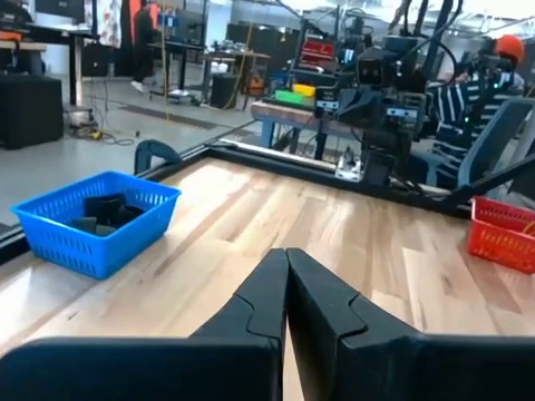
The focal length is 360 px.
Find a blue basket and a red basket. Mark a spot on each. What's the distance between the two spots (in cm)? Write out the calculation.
Blue basket: at (95, 255), depth ≈ 33.6 cm
Red basket: at (514, 248), depth ≈ 51.3 cm
Gap in the image plane ≈ 52.1 cm
Depth gap = 51.3 - 33.6 = 17.7 cm
Straight-line distance = √(gap in the image plane² + depth gap²) = √(52.1² + 17.7²) = 55.0 cm
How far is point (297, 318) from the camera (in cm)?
8.5
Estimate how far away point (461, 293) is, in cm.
44.3
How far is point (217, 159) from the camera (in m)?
0.792
